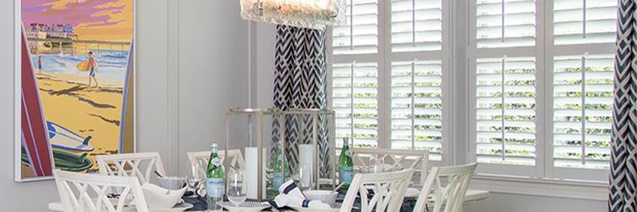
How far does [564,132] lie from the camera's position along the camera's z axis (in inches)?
173

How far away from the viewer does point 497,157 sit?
4656mm

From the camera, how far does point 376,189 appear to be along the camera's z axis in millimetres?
3174

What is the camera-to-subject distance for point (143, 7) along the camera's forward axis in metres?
5.11

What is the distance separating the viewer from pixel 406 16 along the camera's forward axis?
5.02 m

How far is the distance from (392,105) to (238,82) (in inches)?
50.9

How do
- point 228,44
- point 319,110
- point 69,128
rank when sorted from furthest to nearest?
point 228,44, point 69,128, point 319,110

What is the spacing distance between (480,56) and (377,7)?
31.2 inches

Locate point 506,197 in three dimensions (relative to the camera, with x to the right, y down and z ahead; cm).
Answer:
(108, 53, 463)

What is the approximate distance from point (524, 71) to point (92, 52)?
8.25 feet

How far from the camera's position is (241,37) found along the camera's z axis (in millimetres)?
5816

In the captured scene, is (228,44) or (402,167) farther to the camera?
(228,44)

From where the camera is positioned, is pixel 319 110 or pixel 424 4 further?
pixel 424 4

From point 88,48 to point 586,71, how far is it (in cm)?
283

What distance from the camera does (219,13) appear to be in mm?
5637

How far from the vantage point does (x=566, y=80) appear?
4383mm

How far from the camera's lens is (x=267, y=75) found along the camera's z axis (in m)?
5.73

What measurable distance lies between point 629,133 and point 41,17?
3195 millimetres

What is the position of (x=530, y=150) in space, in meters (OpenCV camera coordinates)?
(1.19, 0.25, 4.53)

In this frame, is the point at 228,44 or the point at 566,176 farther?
the point at 228,44

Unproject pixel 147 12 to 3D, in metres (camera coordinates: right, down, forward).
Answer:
(-1.09, -0.59, 5.13)

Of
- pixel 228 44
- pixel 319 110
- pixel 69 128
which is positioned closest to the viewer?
pixel 319 110

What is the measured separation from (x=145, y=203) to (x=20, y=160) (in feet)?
6.09
